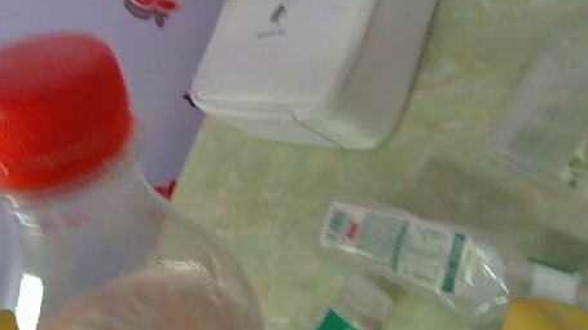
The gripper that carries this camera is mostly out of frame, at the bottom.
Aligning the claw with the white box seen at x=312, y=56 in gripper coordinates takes 5.5 cm right and 6.1 cm down.
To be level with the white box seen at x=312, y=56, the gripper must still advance 38.8 cm.
